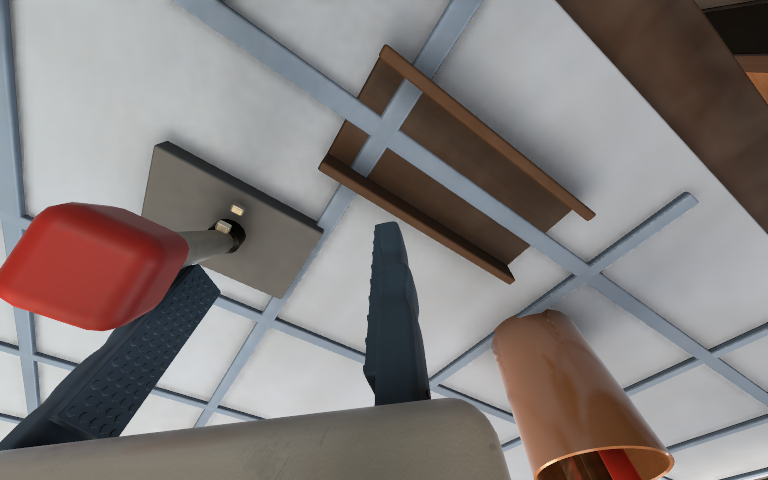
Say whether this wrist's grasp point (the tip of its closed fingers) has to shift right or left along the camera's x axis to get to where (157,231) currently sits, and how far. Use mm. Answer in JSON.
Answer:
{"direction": "left", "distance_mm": 76}

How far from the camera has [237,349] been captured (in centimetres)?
36.0

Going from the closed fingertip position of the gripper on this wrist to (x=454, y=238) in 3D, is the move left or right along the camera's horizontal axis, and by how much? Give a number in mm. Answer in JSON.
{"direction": "right", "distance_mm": 64}

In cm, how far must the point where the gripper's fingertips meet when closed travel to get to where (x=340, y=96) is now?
11.8

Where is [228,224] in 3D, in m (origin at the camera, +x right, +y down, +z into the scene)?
(-0.120, -0.012, 0.212)

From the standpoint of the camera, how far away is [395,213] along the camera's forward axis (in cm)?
21.7

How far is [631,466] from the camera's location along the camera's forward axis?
0.671 ft

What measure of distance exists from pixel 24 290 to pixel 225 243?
0.133m

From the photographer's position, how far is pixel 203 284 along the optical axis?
0.477ft

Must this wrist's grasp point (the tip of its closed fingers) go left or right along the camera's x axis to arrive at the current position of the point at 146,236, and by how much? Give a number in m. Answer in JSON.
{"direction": "left", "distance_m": 0.073}

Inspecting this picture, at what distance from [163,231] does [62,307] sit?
33 millimetres

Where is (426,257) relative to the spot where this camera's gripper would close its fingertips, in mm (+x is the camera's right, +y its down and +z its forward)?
(45, 16, 135)

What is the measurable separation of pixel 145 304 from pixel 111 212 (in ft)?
0.105

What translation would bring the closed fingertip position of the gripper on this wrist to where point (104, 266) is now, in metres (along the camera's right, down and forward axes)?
(-0.079, 0.006, -0.057)

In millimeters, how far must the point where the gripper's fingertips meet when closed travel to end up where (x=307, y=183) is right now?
124

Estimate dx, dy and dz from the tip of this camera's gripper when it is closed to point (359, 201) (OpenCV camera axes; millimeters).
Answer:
(-19, -35, 103)

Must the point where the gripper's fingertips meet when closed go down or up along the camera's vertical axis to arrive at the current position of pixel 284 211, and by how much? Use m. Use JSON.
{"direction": "up", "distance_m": 0.026}

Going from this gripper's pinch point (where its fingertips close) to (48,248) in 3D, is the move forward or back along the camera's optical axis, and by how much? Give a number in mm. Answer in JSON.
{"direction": "back", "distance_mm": 61}

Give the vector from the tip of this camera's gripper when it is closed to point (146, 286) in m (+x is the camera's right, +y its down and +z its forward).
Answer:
(-0.074, 0.013, -0.049)

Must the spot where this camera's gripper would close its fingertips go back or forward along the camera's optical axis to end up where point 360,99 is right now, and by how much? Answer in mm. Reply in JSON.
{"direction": "forward", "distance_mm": 56}
